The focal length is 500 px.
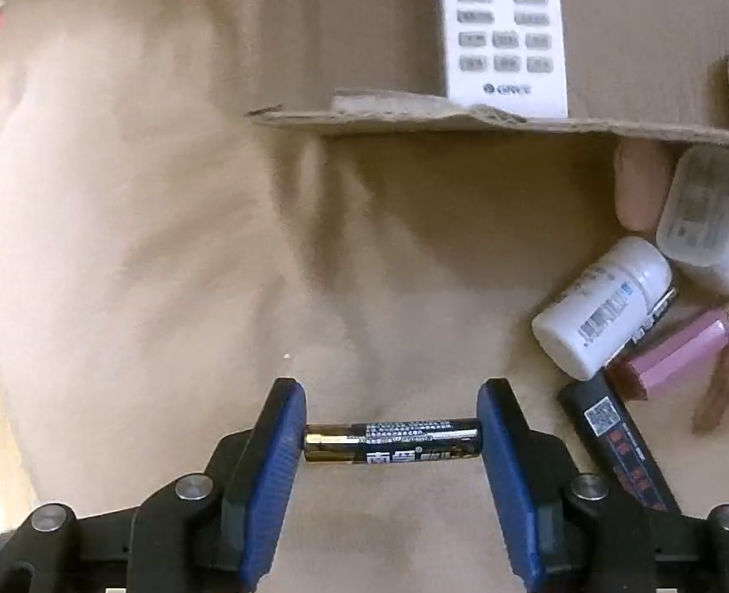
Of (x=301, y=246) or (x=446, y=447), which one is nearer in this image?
(x=446, y=447)

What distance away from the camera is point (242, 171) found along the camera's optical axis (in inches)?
6.73

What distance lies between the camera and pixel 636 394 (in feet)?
0.515

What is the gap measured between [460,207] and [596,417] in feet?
0.283

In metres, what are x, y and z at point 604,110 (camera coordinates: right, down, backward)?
(0.089, -0.068, -0.163)

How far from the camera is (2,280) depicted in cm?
17.7

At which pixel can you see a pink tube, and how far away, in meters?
(681,347), 0.152 meters

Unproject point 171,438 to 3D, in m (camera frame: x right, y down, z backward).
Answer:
(-0.069, 0.051, -0.167)

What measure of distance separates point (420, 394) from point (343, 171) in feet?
0.260

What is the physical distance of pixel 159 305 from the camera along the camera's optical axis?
170 millimetres

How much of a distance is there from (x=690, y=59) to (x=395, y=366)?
0.559 ft

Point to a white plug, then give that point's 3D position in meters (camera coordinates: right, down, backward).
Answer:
(710,216), at (0.119, -0.026, -0.142)

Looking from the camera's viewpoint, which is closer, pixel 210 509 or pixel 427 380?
pixel 210 509

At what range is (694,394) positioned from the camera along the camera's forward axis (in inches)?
6.24

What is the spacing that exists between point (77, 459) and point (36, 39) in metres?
0.195

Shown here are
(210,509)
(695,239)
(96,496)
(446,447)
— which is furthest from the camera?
(96,496)

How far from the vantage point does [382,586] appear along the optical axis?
6.31 inches

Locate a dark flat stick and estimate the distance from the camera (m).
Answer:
(628,451), 0.155 m

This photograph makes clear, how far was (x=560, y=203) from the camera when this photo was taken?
0.542ft

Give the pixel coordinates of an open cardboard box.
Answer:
(560,123)

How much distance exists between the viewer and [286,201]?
169 mm
